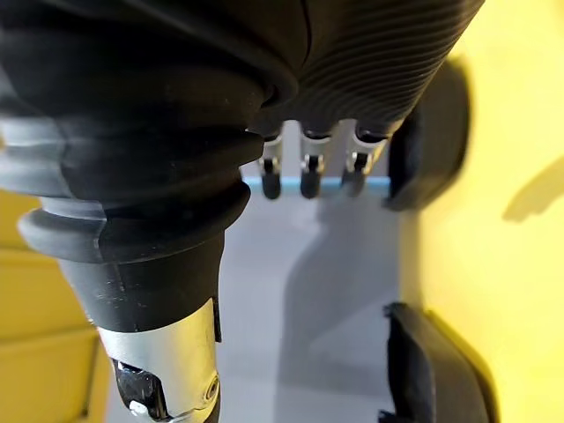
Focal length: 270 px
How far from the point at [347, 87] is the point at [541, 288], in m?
Around 0.210 m
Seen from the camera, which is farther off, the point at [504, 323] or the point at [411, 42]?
The point at [504, 323]
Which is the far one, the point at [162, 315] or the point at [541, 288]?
The point at [541, 288]
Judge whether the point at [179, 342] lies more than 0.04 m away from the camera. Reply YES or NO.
YES
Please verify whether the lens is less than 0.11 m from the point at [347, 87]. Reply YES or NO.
YES
